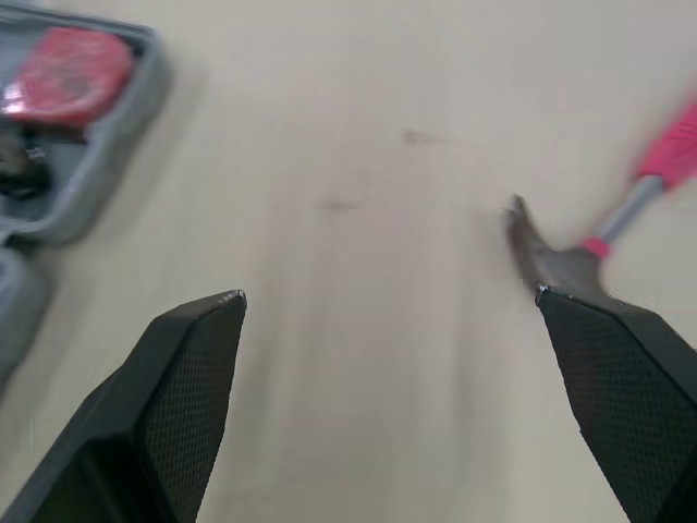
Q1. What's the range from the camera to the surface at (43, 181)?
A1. around 0.193 m

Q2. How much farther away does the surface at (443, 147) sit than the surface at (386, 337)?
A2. around 0.033 m

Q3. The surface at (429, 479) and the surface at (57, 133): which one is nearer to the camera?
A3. the surface at (429, 479)

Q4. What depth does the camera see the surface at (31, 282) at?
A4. around 0.171 m

